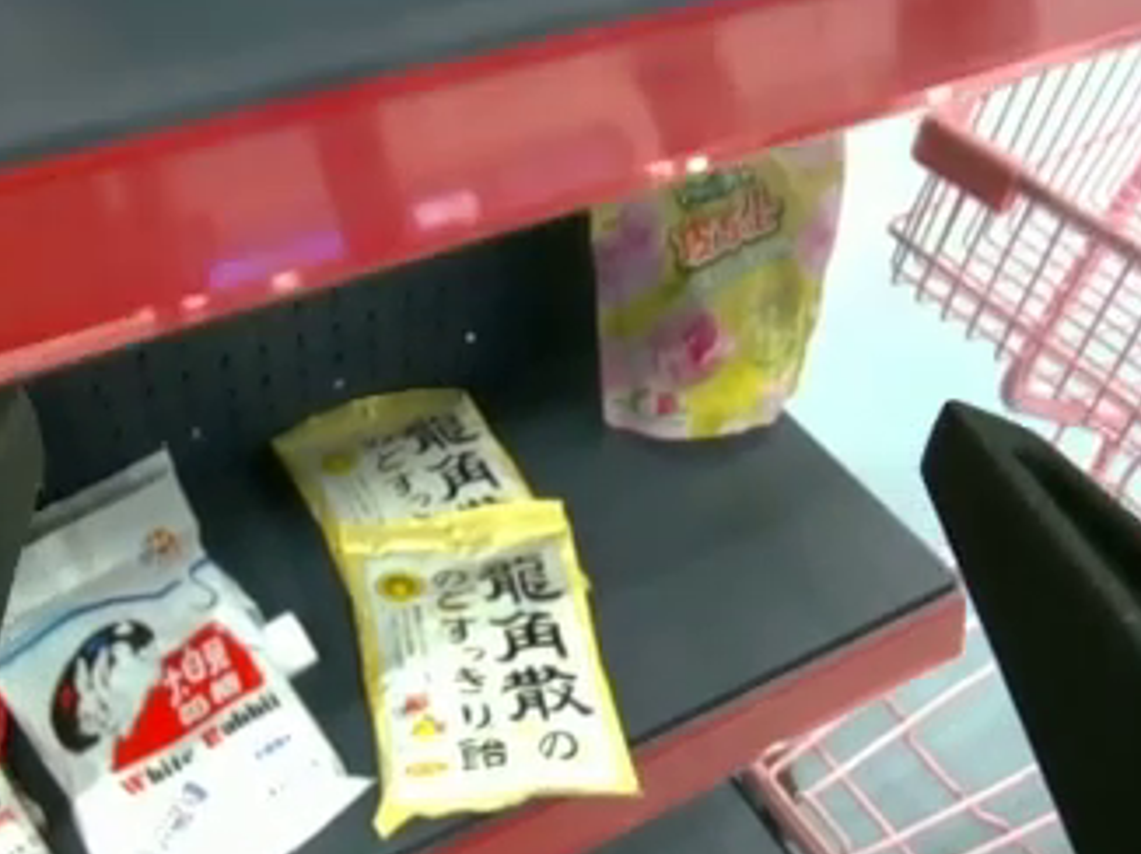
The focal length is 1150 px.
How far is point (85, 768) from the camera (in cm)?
53.5
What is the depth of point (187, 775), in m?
0.541
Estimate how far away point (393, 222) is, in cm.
26.3
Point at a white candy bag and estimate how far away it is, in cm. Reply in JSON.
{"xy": [145, 712], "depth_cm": 55.4}
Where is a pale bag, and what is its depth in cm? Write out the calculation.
Location: (719, 285)
Edges: (597, 298), (824, 283)
Apparent size = √((824 - 597)² + (298 - 283)²) = 227 px
Actual size ≈ 14.5 cm
Depth = focal length · actual size / apparent size = 1150 · 14.5 / 227 = 73.5 cm
